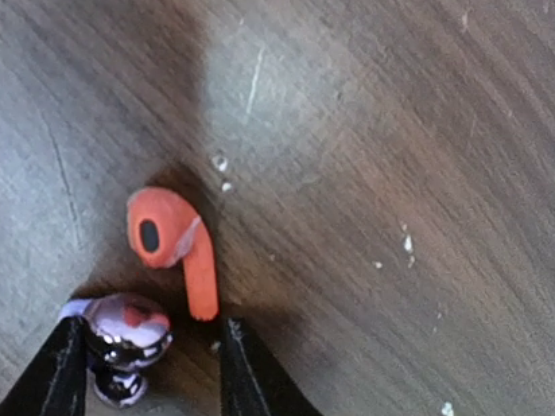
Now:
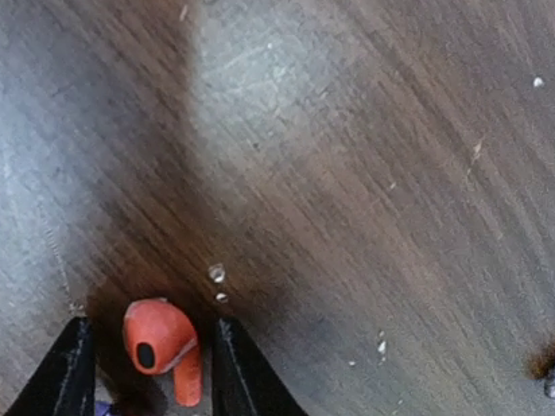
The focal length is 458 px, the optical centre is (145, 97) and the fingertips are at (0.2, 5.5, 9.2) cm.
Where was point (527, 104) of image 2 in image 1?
out of view
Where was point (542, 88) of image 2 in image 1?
out of view
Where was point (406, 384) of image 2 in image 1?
[442, 292]
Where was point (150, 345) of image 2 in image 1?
[153, 222]
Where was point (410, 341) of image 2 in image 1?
[437, 236]
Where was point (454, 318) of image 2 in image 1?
[480, 208]
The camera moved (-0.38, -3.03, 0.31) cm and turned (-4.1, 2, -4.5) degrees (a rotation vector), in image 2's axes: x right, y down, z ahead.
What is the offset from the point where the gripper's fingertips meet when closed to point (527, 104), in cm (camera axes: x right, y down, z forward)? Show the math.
Match in image 1: out of view, so can't triangulate
Depth ≈ 8.3 cm
Right of the camera ≈ 9.2 cm
Down from the camera ≈ 0.2 cm
Offset = (right, down, depth) - fingertips = (9.2, 0.2, 8.3) - (0.2, 5.5, 9.2) = (9.0, -5.3, -0.9) cm
Between the fingers? no
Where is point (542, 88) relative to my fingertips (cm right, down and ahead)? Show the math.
Match in image 1: out of view, so can't triangulate
Depth ≈ 8.2 cm
Right of the camera ≈ 9.7 cm
Down from the camera ≈ -0.2 cm
Offset = (right, down, depth) - fingertips = (9.7, -0.2, 8.2) - (0.2, 5.5, 9.2) = (9.5, -5.7, -1.0) cm
Between the fingers? no
